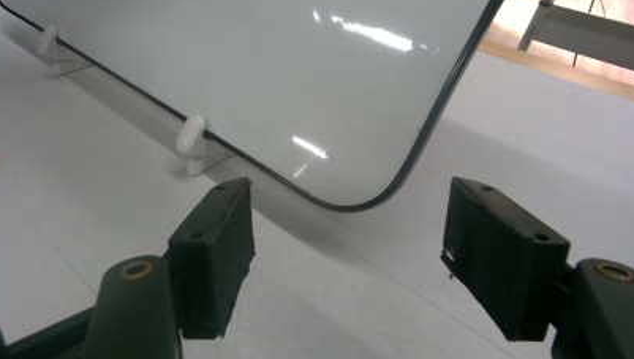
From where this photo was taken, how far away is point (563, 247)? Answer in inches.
2.6 in

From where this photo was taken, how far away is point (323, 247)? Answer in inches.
7.0 in

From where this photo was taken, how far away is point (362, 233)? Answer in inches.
7.3 in

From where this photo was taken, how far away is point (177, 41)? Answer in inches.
8.0 in

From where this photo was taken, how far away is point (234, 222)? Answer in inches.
3.3 in

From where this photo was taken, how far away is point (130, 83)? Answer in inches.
8.8 in

